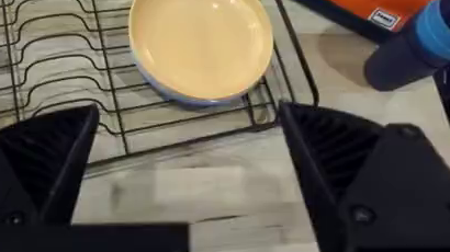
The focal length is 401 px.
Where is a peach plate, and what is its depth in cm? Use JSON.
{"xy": [200, 35], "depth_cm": 49.6}
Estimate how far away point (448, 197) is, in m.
0.117
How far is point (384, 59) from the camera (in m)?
0.514
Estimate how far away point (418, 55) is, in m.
0.458
